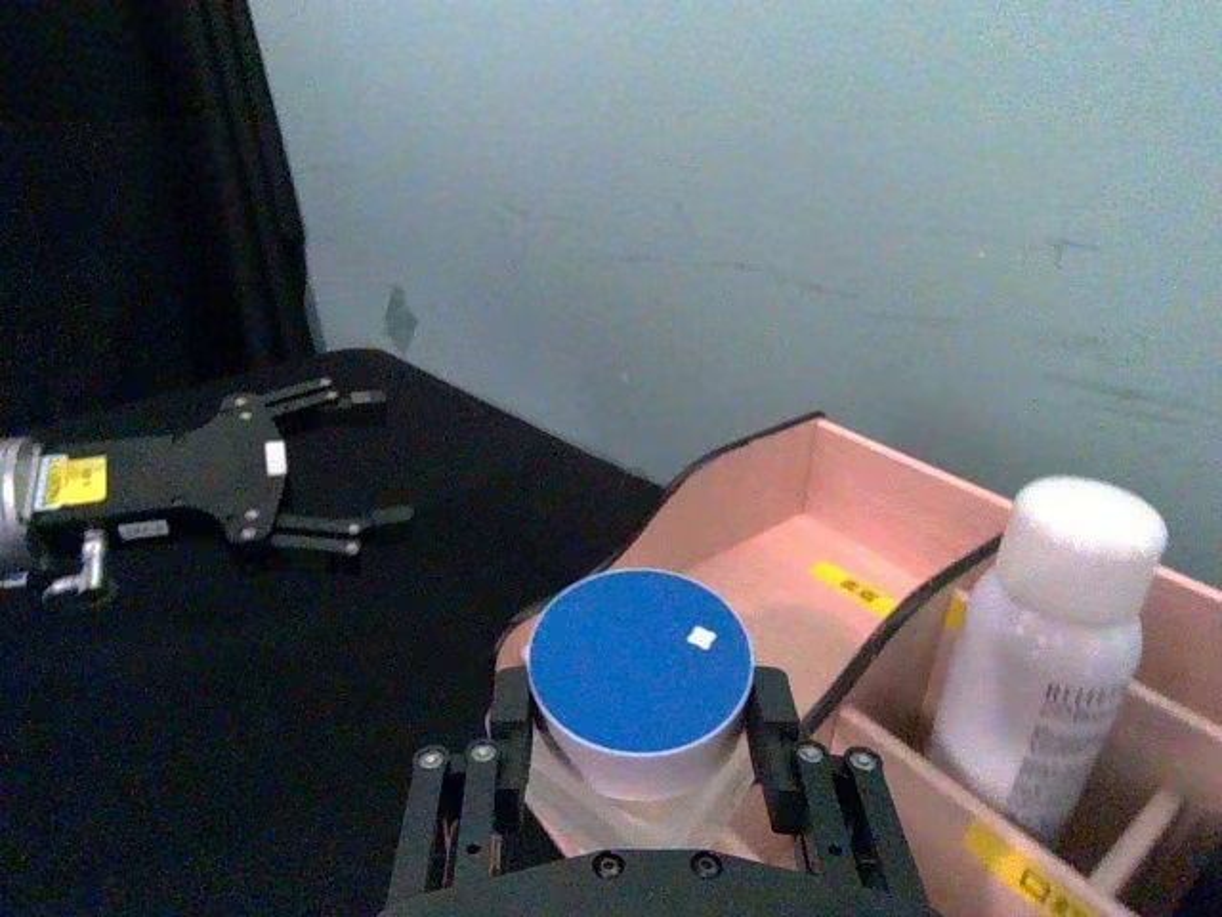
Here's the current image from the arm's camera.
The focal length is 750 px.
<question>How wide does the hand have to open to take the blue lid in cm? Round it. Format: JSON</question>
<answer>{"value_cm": 4}</answer>
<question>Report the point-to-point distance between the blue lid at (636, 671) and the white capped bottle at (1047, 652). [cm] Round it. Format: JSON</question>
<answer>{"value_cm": 12}</answer>
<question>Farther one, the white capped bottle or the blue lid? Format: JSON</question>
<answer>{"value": "white capped bottle"}</answer>
